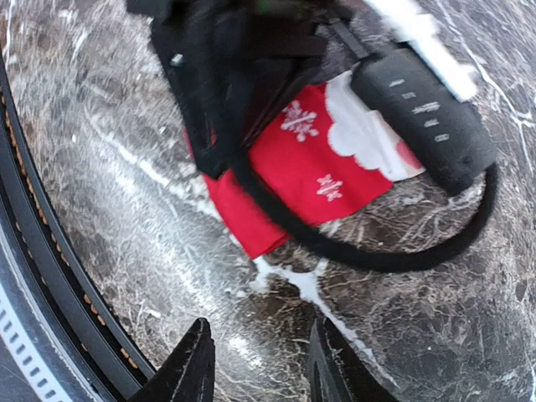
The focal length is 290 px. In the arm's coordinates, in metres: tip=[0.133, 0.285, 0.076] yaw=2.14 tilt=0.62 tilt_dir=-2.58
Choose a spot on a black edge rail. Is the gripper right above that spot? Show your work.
Black edge rail: at (69, 284)
Where the gripper would land: (261, 310)
Error right in the image ~ -0.133 m
Error up in the image ~ 0.007 m
Image right, in the arm's axes = (cos(yaw), sin(yaw)) = (cos(2.14), sin(2.14)) = (-0.539, 0.842)
Image up, in the arm's axes = (-sin(yaw), cos(yaw)) = (-0.842, -0.539)
Move = error right * image right + error up * image up = -0.133 * (-0.539, 0.842) + 0.007 * (-0.842, -0.539) = (0.066, -0.116) m
Target = tip + move = (0.133, 0.285) + (0.066, -0.116) = (0.199, 0.169) m
Distance to move = sqrt(0.066**2 + (-0.116)**2) = 0.133 m
Lined up (within 0.02 m)? 0.133 >= 0.02, so no
